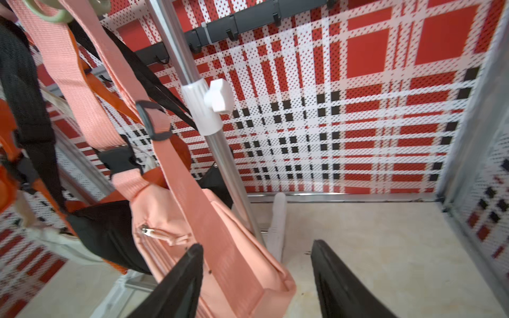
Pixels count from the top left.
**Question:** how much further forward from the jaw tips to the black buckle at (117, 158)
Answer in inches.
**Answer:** 6.3 inches

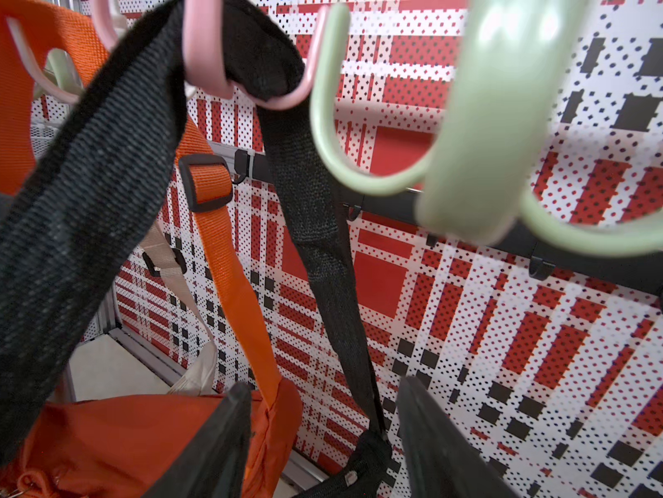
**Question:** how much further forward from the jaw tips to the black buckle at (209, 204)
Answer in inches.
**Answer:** 3.7 inches

